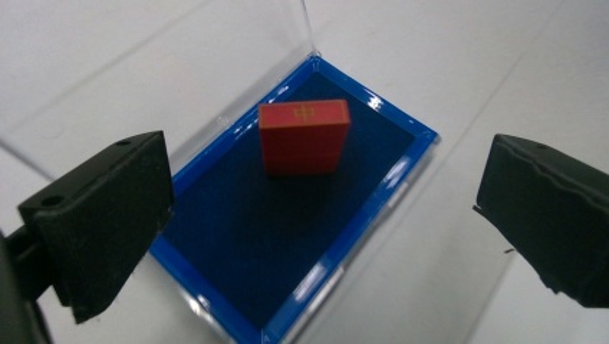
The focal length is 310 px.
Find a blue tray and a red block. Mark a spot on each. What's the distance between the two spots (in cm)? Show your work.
Blue tray: pixel (254, 244), depth ~ 13.2 cm
Red block: pixel (303, 126), depth ~ 11.1 cm
Difference in the image plane ~ 5.1 cm
Depth difference = 13.2 - 11.1 = 2.1 cm
Total distance = sqrt(difference in the image plane**2 + depth difference**2) = sqrt(5.1**2 + 2.1**2) = 5.5 cm
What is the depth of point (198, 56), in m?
0.195
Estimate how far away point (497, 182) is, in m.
0.084
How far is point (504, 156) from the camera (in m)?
0.081
